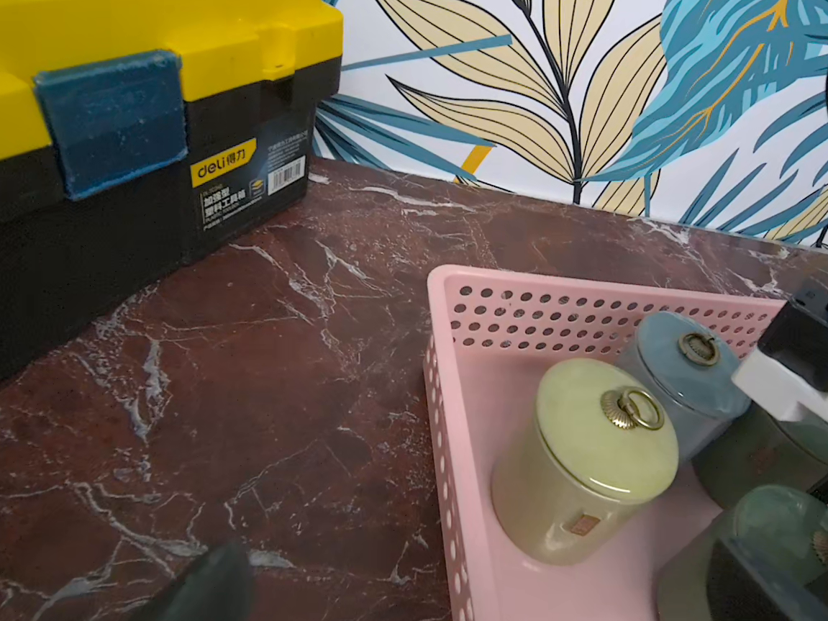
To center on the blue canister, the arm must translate right.
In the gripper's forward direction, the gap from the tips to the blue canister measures 18 cm.
